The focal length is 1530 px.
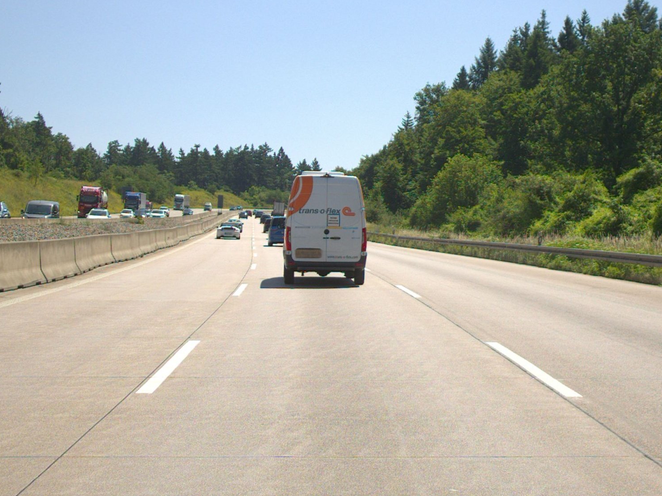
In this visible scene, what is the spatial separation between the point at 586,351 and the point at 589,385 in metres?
3.96

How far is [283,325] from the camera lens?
22387 mm

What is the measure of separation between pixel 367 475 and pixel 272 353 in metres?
8.49

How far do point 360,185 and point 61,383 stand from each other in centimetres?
2076

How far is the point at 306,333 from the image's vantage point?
20.6 m

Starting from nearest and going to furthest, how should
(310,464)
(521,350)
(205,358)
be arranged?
(310,464) → (205,358) → (521,350)

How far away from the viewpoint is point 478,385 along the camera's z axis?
14.4m

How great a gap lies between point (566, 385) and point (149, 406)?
4.32 metres

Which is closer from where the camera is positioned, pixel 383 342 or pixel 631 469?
pixel 631 469

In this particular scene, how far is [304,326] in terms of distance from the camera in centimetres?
2229

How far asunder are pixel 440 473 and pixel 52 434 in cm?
306

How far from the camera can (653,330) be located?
22.0 m

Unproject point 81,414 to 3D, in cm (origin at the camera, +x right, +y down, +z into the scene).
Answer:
(-197, 130, 1207)

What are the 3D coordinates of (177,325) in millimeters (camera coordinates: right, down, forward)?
(-2218, 1114, 22120)

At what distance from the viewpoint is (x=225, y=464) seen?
376 inches

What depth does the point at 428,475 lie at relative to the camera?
9.23 meters

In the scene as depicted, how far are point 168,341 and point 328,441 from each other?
9.05 m

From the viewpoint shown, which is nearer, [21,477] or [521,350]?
[21,477]

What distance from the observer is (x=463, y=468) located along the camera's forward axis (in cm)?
946

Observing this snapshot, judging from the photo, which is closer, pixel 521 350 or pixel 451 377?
pixel 451 377

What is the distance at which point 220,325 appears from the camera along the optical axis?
22101 mm

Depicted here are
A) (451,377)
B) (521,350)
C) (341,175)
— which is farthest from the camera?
(341,175)

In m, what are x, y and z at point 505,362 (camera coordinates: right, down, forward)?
(1.91, 1.25, 16.72)
